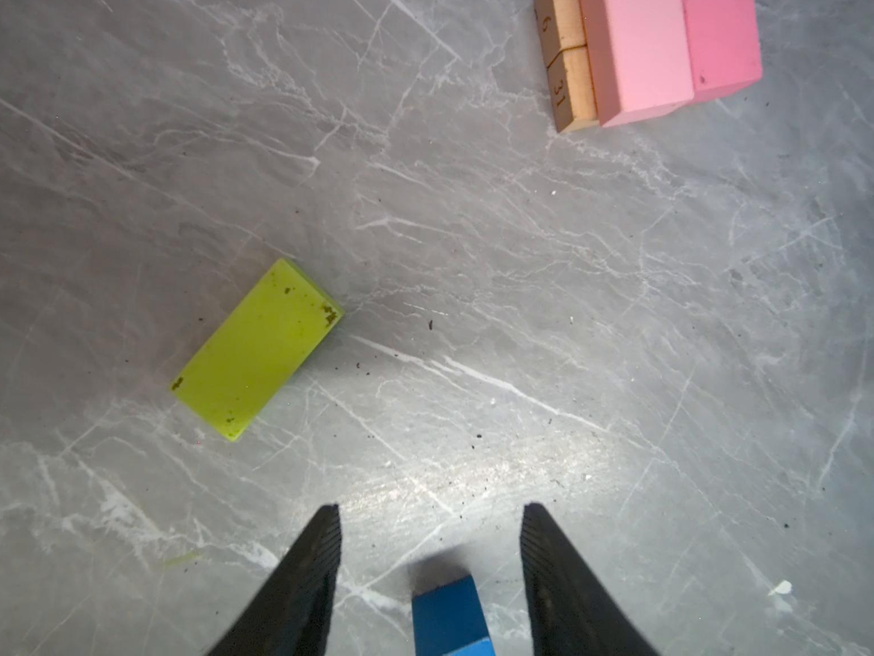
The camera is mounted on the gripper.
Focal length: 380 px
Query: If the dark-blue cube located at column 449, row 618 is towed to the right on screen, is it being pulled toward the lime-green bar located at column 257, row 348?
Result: No
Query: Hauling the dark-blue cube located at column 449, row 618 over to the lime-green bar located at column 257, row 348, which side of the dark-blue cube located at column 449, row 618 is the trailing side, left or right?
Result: Right
